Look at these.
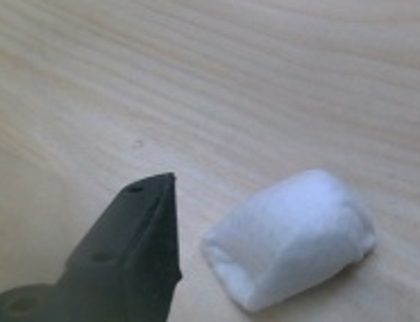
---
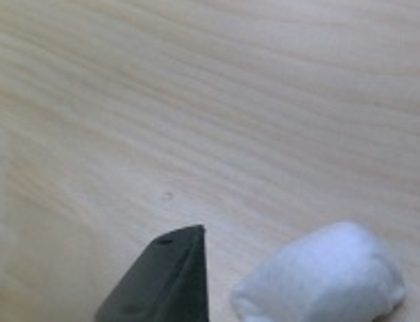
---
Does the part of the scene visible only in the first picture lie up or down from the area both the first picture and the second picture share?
Down.
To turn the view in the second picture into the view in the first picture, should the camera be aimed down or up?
Down.
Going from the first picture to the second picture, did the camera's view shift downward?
No.
